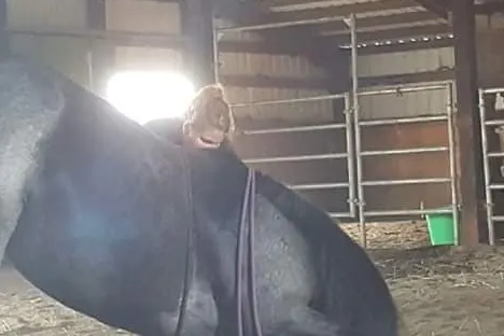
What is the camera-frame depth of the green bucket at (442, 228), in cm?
1081.2
